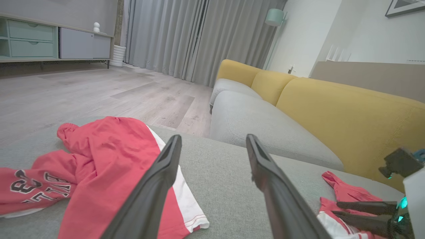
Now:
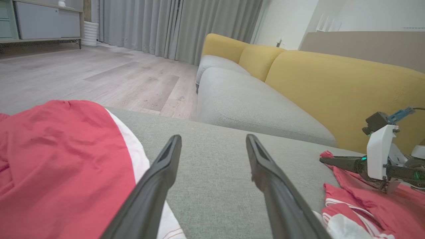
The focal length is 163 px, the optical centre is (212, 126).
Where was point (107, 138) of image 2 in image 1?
[147, 147]
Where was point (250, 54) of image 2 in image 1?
[262, 79]
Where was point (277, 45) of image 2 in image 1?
[289, 71]
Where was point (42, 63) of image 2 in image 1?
[75, 80]
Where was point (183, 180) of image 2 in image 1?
[205, 183]
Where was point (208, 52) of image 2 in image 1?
[222, 76]
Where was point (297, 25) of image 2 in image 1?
[308, 54]
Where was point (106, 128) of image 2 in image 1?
[146, 140]
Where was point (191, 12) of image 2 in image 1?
[209, 39]
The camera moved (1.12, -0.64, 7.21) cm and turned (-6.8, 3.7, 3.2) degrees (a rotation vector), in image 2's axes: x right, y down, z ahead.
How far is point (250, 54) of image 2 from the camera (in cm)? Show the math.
Same point in image 1: (262, 79)
Lens distortion: small
With the camera's turn undone = (262, 79) rotated by (6.8, -3.7, -3.2) degrees = (249, 56)
Disparity in y = 56 − 54 = 2 px, too small to triangulate
Estimated depth ≈ 213.3 cm
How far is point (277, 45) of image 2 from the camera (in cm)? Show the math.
Same point in image 1: (289, 71)
Lens distortion: small
With the camera's turn undone = (289, 71) rotated by (6.8, -3.7, -3.2) degrees = (276, 46)
Disparity in x = 276 − 277 = -1 px, too small to triangulate
Estimated depth ≈ 213.2 cm
